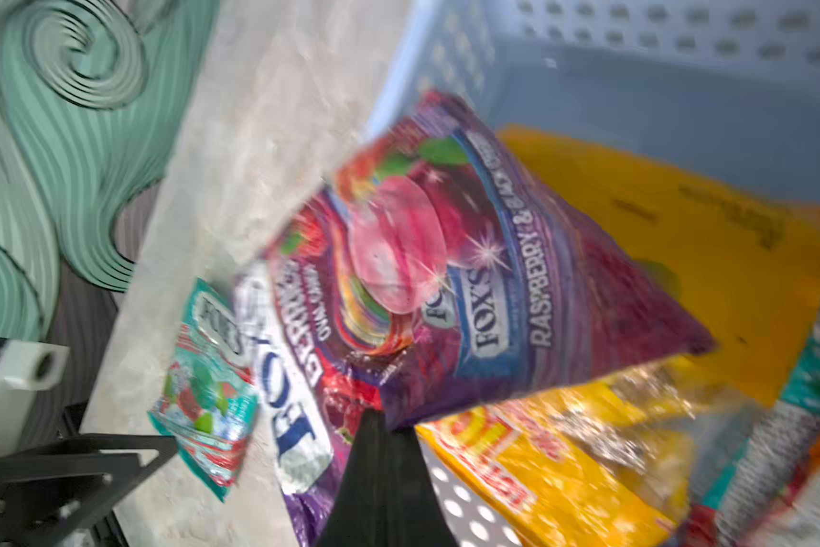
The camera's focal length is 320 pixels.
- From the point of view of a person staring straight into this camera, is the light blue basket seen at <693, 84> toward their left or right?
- Left.
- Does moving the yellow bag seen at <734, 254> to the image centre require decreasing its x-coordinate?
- Yes.
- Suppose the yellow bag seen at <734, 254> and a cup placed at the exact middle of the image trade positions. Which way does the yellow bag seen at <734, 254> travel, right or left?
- Left.
